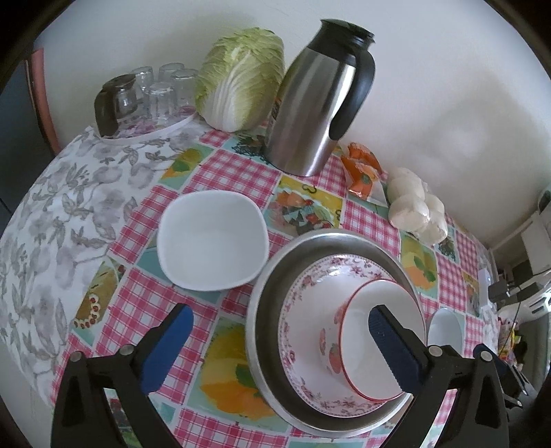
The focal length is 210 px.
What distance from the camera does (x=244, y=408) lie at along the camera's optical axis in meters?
0.177

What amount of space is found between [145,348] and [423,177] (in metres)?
0.645

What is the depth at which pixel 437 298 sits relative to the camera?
31.8cm

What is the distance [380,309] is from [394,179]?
365mm

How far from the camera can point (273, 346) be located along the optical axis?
0.165 m

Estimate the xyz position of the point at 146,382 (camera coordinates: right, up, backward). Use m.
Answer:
(-0.050, -0.052, -0.054)

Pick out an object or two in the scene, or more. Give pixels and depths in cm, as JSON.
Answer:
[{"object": "steel thermos jug", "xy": [317, 100], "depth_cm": 24.6}, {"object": "round white bowl", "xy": [444, 331], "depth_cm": 25.0}, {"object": "steel bowl", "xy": [265, 293], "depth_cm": 18.6}, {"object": "square white bowl", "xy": [212, 241], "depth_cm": 25.8}, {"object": "tray", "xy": [135, 128], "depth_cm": 31.8}, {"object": "floral bowl", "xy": [303, 310], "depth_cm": 20.9}]

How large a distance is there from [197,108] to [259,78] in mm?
138

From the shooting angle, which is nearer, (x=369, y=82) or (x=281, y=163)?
(x=369, y=82)

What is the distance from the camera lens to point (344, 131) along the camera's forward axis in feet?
0.759

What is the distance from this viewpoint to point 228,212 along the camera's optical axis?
0.242 metres

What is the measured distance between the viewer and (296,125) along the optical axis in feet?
0.936

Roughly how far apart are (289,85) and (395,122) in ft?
0.981

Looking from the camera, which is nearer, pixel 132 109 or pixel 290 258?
pixel 290 258

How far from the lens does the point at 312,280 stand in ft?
0.725

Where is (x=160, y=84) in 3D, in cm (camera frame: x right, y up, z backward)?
(-22.3, 29.8, -27.0)

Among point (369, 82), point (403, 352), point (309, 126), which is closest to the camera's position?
point (403, 352)

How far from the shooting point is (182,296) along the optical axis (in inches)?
8.67
